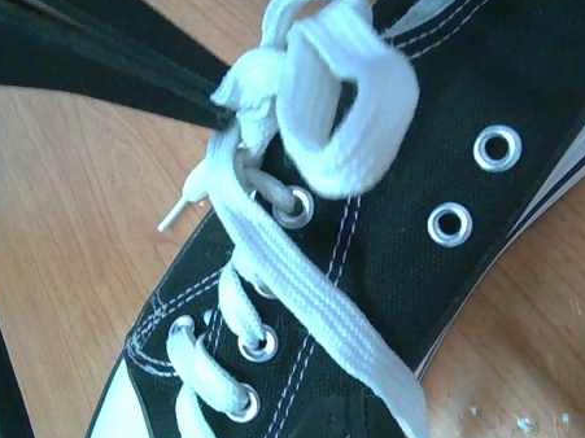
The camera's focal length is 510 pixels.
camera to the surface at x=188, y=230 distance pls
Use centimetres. 20.6 cm
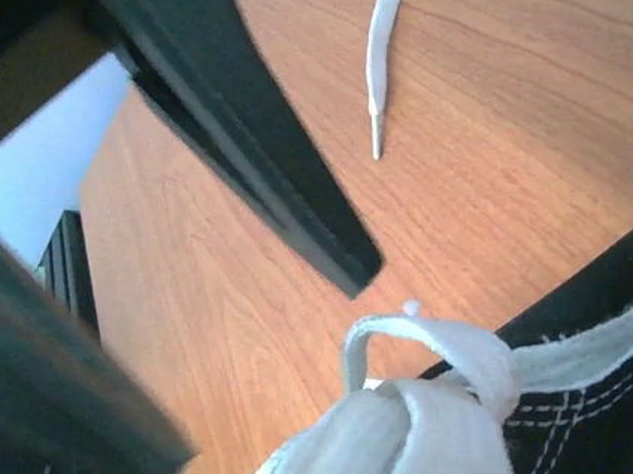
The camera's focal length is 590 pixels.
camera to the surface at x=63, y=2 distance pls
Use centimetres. 10.8 cm
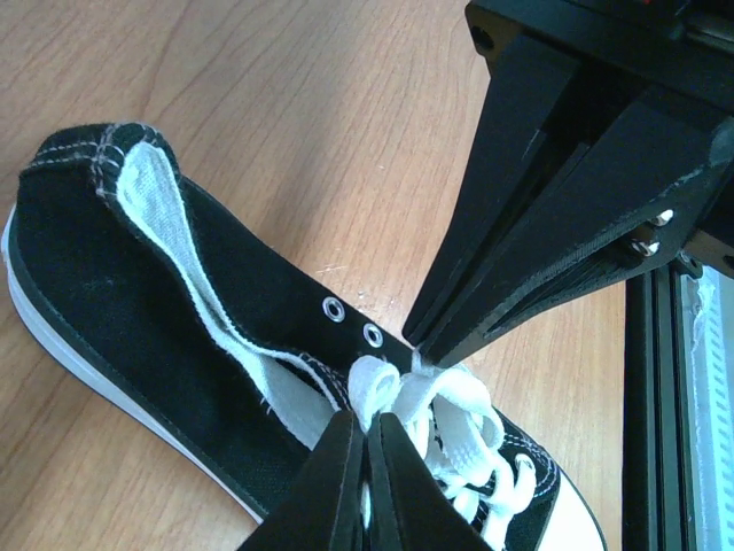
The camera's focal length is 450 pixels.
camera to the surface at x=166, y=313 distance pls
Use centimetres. 11.7 cm
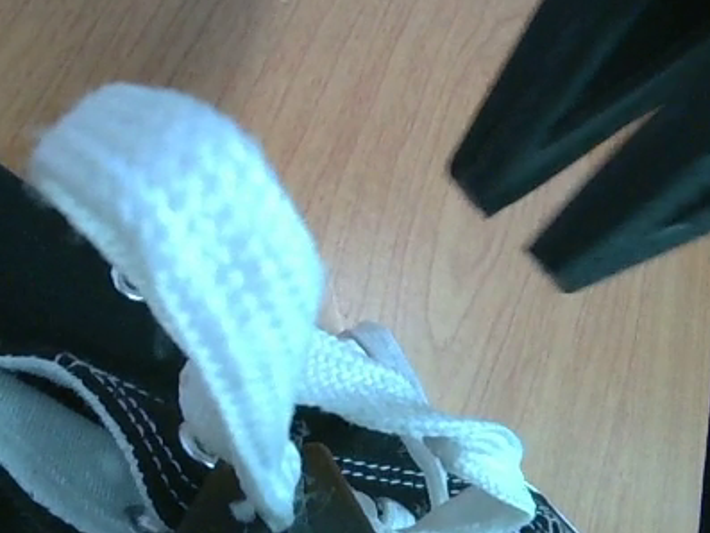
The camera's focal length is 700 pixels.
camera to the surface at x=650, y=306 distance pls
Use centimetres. 27.5 cm
